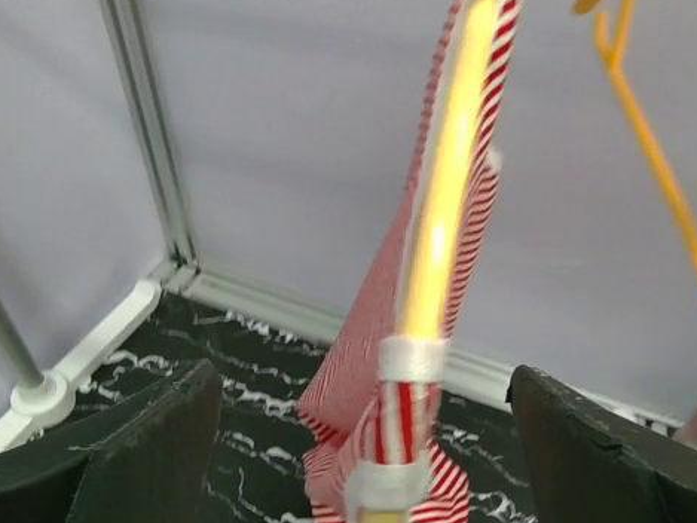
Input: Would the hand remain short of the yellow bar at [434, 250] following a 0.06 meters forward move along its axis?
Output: no
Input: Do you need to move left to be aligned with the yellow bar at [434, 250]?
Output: no
